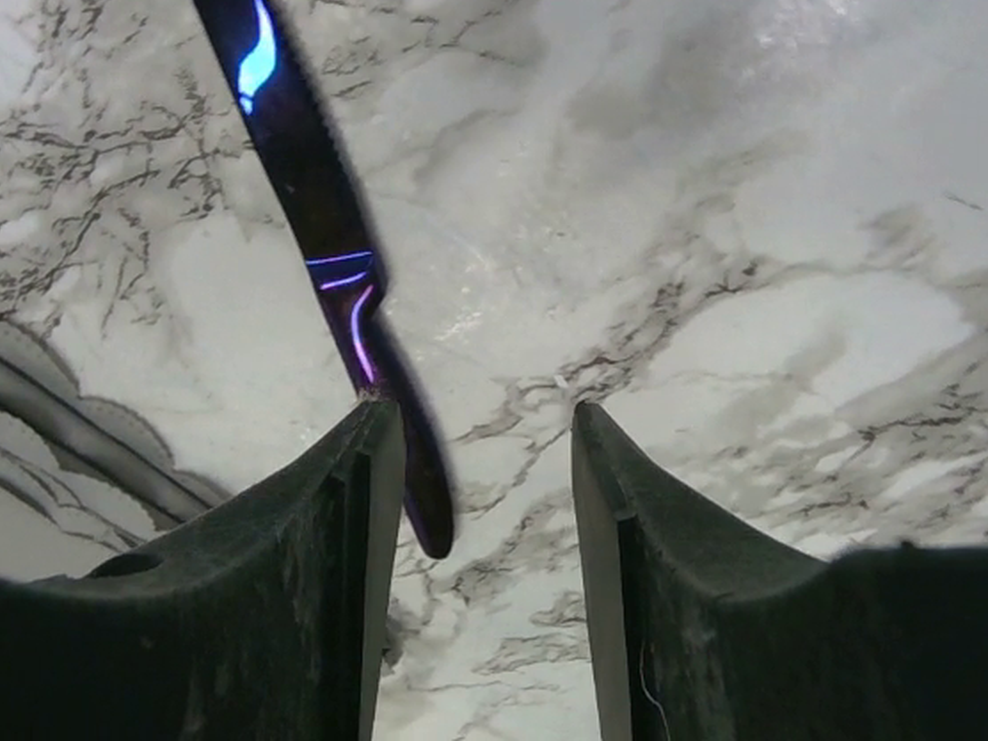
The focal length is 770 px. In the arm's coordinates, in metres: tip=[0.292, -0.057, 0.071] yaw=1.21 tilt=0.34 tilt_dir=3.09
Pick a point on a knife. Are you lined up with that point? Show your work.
Knife: pixel (295, 141)
Where the gripper would land: (517, 272)
Error right in the image ≈ -0.052 m
Error up in the image ≈ 0.035 m
Image right, in the arm's axes = (cos(yaw), sin(yaw)) = (cos(1.21), sin(1.21)) = (0.353, 0.936)
Image up, in the arm's axes = (-sin(yaw), cos(yaw)) = (-0.936, 0.353)
Move = error right * image right + error up * image up = -0.052 * (0.353, 0.936) + 0.035 * (-0.936, 0.353) = (-0.051, -0.036) m
Goal = tip + move = (0.292, -0.057) + (-0.051, -0.036) = (0.241, -0.093) m
Distance to move = sqrt((-0.051)^2 + (-0.036)^2) = 0.062 m
Lined up (within 0.02 m)? 0.062 >= 0.02, so no
